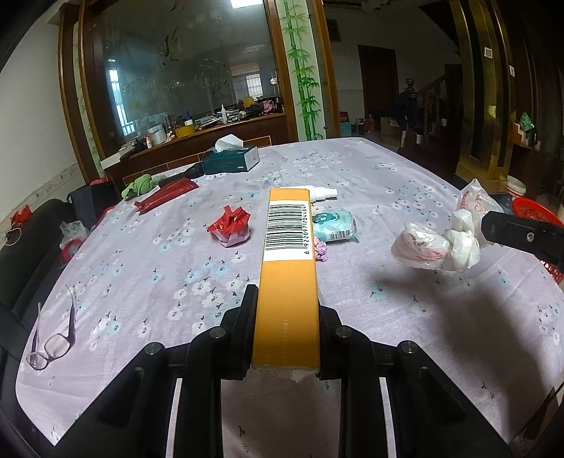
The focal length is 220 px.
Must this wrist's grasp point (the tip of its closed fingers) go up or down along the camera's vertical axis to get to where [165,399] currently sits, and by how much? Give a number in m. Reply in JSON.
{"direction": "down", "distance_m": 0.020}

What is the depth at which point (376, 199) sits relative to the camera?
347 millimetres

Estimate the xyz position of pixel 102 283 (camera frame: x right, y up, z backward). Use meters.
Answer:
(-0.302, -0.083, -0.268)

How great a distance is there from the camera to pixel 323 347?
0.074 meters

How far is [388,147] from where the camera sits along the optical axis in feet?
10.139

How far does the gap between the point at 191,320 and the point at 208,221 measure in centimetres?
20.6

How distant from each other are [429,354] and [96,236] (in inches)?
26.77

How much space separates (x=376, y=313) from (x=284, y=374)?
144mm

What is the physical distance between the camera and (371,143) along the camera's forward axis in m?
0.659

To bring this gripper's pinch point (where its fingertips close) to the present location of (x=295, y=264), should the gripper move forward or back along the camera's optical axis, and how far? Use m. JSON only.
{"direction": "back", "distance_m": 0.036}

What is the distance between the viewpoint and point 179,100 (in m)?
1.024

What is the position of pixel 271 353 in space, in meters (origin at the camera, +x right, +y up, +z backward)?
(-0.003, -0.043, -0.069)

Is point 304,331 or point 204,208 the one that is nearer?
point 304,331

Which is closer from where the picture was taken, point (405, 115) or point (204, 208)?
point (204, 208)

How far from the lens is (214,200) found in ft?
1.442

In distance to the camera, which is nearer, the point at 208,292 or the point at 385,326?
the point at 385,326

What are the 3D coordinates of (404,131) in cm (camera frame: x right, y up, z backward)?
(195.0, 161.7, -273.4)

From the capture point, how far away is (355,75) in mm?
3568

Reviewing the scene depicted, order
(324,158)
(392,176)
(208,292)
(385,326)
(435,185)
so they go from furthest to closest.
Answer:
(324,158)
(392,176)
(435,185)
(208,292)
(385,326)

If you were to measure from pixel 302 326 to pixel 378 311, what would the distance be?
0.141 m

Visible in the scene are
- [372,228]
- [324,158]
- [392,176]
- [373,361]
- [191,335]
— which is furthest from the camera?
[324,158]

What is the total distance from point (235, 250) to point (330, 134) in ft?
3.832

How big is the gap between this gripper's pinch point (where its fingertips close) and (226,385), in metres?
0.102

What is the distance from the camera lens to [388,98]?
376.8 cm

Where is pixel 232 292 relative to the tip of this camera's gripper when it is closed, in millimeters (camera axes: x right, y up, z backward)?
(-53, -30, -101)

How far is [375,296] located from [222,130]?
1093 mm

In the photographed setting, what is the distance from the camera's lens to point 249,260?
27.3 centimetres
